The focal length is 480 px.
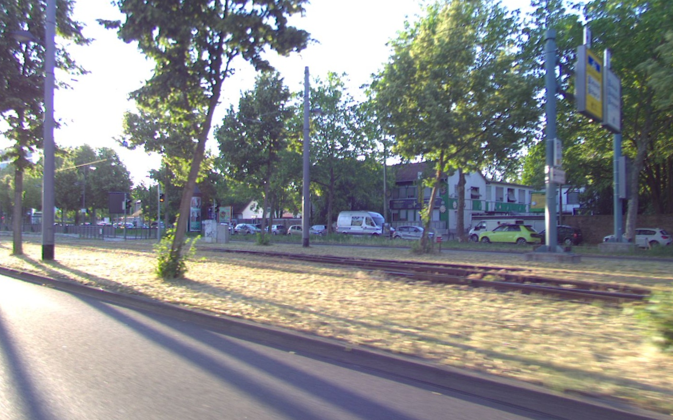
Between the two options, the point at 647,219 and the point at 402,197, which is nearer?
the point at 647,219

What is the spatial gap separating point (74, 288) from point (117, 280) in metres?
0.82

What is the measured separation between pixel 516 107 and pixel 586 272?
686cm

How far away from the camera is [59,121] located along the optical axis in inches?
655

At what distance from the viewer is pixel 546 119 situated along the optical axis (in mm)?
15278

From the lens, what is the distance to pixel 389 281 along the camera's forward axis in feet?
36.7

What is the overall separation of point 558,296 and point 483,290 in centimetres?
145

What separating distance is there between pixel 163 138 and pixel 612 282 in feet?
89.9

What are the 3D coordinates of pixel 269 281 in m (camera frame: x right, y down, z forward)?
(-1.46, 1.49, 10.33)

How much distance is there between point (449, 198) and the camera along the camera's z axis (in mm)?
56528

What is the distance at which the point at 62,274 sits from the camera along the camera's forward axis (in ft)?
37.7

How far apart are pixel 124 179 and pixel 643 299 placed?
70301 mm

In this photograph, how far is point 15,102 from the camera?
15306 mm

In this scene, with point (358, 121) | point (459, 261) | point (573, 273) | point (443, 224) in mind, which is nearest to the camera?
point (573, 273)

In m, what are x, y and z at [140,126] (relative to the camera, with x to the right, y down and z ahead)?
(-12.21, -5.05, 29.89)

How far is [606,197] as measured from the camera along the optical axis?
131 ft

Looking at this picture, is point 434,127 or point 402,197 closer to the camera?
point 434,127

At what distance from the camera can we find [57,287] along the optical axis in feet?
33.6

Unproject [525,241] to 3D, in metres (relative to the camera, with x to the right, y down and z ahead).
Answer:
(11.96, 1.93, 29.77)

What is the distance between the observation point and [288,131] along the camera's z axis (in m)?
25.8

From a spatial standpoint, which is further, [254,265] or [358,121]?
[358,121]

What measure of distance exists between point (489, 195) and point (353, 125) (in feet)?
105

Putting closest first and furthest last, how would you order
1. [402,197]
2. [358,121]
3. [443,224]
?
[358,121]
[443,224]
[402,197]
